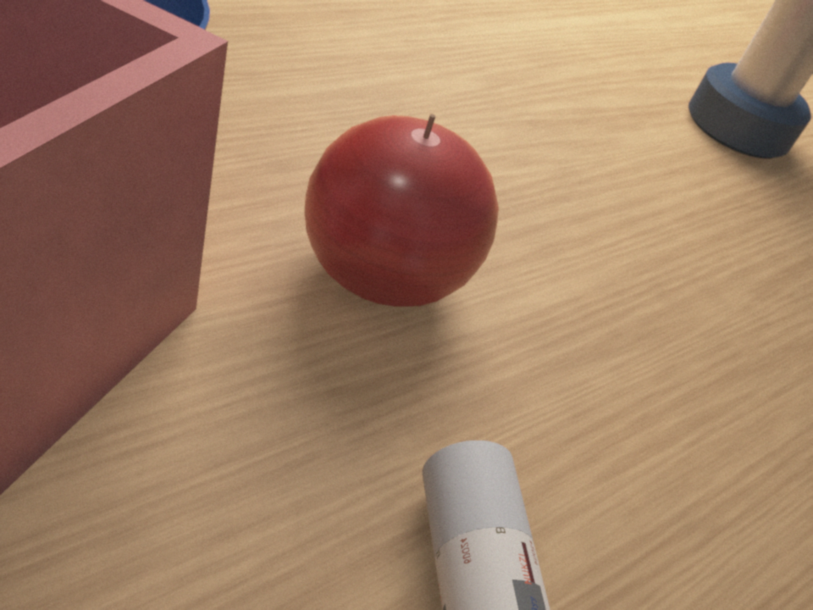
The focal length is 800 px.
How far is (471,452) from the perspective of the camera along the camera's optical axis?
271 mm

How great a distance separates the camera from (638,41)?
67.9 cm

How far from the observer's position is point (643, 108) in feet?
1.92

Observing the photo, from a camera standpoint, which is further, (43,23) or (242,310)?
(242,310)

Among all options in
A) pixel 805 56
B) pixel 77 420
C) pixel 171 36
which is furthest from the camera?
pixel 805 56

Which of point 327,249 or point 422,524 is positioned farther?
point 327,249

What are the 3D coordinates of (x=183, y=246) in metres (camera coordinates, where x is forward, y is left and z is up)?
(0.290, 0.081, 0.021)

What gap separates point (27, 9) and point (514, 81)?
36.4 cm

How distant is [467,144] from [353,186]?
57 millimetres

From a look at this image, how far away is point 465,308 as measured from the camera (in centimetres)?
37.3

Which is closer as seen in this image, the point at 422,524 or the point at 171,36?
the point at 171,36

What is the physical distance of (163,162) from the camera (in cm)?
24.7

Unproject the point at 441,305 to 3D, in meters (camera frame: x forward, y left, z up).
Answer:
(0.371, -0.016, 0.000)

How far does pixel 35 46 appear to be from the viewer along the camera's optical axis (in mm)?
268

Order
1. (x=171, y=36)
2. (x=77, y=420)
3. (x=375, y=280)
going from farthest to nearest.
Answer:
(x=375, y=280) > (x=77, y=420) > (x=171, y=36)

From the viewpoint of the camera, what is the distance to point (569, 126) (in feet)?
1.75

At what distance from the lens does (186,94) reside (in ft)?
0.79

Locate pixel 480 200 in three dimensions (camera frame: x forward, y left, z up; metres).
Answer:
(0.322, -0.030, 0.042)

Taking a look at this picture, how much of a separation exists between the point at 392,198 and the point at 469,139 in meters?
0.19

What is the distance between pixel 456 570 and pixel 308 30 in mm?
400

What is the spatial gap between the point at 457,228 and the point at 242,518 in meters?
0.14

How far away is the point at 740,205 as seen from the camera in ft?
1.70

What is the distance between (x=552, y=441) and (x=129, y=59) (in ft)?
0.70
